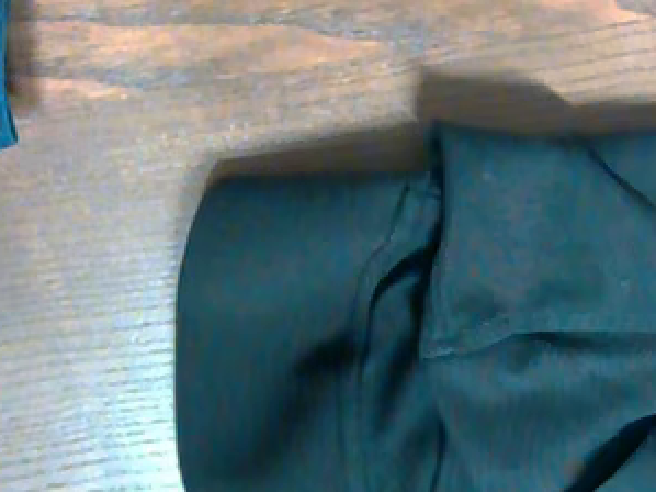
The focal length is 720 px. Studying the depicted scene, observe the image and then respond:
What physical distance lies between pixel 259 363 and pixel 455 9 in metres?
0.137

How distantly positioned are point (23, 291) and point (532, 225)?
17.0 centimetres

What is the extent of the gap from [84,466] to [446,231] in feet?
0.493

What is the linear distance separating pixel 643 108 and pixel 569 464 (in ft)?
0.428

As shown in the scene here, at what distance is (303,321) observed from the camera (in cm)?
24.8

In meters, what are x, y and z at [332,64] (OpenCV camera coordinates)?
(0.002, -0.060, 0.242)

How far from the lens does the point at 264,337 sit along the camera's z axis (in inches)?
9.77

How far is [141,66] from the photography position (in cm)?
24.2

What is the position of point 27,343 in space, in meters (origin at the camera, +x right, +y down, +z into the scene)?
(-0.099, 0.033, 0.253)

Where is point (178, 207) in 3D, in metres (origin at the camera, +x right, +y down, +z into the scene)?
(-0.048, -0.012, 0.247)

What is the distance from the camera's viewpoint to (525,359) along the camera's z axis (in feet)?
0.795

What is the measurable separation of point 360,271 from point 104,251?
0.280ft

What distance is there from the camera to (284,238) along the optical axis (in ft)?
0.798

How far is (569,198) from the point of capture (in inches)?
9.16

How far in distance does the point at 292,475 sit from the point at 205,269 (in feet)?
0.258

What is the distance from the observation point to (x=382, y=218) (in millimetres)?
239

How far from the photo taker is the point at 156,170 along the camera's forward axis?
0.807 ft

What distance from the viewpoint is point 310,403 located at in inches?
9.84
